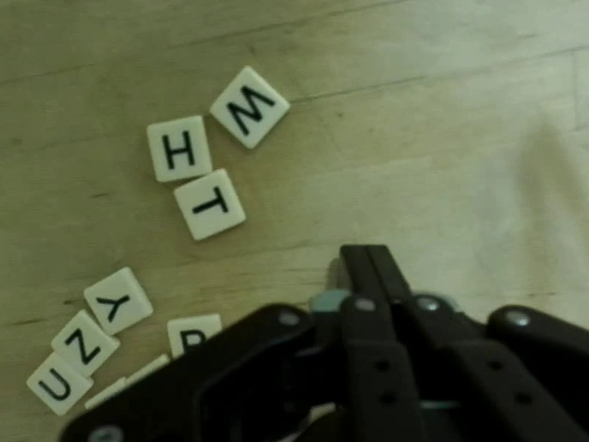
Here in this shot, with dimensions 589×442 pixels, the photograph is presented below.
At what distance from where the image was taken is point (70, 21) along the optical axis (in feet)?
0.573

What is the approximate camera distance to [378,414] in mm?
84

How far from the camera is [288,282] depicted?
183mm

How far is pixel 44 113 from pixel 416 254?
0.435 feet

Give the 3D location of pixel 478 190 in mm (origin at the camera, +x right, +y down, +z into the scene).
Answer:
(57, -9, 172)

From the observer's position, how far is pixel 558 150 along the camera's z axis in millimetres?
168

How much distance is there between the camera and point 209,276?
0.185 m

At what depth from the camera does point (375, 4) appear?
16.6 cm

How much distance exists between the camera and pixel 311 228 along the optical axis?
17.9 centimetres

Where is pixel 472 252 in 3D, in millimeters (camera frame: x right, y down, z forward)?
(56, 10, 176)

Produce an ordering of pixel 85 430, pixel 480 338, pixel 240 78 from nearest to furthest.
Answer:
pixel 85 430 → pixel 480 338 → pixel 240 78

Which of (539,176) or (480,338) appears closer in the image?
(480,338)

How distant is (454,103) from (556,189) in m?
0.040

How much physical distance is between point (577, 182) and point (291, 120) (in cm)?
8.9

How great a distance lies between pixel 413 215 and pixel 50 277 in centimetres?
12.8

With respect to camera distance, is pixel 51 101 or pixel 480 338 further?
pixel 51 101

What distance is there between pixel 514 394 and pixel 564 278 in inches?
3.78

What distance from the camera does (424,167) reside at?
172mm

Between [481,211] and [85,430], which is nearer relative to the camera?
[85,430]

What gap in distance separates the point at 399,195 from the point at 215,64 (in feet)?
0.236

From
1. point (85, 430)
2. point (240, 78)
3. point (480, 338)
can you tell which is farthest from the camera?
point (240, 78)

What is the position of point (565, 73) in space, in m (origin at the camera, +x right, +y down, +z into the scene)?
(0.079, -0.043, 0.164)

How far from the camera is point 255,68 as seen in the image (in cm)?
17.2
